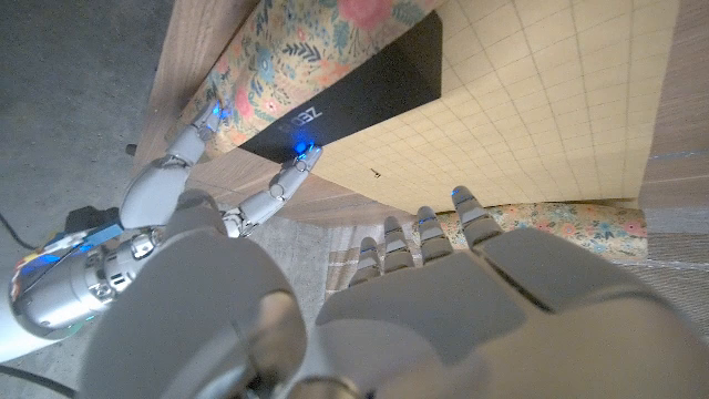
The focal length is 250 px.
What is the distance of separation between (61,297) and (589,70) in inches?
18.29

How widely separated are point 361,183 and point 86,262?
0.406m

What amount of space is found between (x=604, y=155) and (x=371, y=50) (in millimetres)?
351

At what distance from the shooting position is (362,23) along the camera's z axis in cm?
11.6

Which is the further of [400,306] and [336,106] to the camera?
[336,106]

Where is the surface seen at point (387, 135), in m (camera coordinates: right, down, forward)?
(0.050, -0.085, 0.324)

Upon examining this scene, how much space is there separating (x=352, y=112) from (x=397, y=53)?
58 mm

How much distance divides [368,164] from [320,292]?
2.440 ft

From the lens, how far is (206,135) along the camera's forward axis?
0.682ft

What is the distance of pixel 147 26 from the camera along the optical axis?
0.855 meters

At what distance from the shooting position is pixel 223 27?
0.648 ft

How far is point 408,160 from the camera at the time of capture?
0.384 meters

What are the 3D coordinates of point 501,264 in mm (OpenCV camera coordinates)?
(40, 14, 65)

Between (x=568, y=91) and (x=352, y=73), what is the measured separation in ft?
0.664

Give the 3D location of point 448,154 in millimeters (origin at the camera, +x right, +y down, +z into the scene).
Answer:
(141, -67, 351)

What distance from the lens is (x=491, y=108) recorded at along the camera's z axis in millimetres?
250

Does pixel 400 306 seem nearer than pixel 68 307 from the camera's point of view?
Yes

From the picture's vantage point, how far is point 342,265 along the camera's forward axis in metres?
1.016

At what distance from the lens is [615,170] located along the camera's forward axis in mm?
335

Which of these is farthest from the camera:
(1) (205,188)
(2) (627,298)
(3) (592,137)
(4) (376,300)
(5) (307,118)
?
(1) (205,188)

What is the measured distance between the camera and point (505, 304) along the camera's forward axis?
55mm

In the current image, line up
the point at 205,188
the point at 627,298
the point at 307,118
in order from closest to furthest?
1. the point at 627,298
2. the point at 307,118
3. the point at 205,188

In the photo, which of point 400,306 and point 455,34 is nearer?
point 400,306
